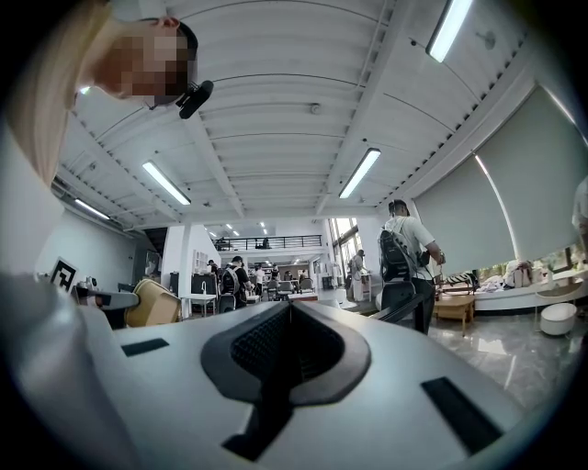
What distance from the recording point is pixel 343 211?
3.79 meters

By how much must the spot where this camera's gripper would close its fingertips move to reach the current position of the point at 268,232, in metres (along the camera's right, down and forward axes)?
(-0.699, -0.213, 4.141)

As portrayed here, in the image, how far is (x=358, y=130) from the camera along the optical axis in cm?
144.8

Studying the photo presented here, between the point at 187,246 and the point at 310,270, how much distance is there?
3658 mm

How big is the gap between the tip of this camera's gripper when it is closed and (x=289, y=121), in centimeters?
209.3

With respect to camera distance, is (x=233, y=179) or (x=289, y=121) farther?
(x=233, y=179)

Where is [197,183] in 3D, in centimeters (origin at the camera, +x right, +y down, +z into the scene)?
(-189.4, -111.2, 240.2)

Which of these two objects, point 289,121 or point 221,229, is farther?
point 221,229

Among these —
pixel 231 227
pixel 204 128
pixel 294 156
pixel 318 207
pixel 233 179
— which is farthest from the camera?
pixel 231 227

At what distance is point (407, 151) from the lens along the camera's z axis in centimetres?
183.4

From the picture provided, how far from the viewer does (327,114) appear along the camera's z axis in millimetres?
1395

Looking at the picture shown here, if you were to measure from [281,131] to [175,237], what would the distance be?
428.5 centimetres

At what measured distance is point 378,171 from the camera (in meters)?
2.42

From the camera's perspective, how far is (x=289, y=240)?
4.29 m

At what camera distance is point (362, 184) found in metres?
2.84

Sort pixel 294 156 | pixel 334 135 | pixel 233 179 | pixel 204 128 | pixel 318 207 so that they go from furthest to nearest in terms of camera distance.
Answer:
1. pixel 318 207
2. pixel 233 179
3. pixel 294 156
4. pixel 334 135
5. pixel 204 128

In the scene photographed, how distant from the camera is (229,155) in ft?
6.28

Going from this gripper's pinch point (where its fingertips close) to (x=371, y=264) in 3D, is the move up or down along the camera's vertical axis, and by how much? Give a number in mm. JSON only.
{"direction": "down", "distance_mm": 778}

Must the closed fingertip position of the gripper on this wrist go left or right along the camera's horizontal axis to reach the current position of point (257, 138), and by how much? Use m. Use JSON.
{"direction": "left", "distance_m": 0.473}

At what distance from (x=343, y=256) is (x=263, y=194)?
325.5cm

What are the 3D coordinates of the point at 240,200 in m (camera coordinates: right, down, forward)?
(-1.226, -0.894, 3.153)

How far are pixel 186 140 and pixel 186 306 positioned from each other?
141.50 inches

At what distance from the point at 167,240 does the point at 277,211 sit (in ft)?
11.33

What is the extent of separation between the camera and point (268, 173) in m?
2.44

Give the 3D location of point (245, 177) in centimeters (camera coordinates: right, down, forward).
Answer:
(-87.0, -114.7, 245.0)

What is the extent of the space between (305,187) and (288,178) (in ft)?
1.55
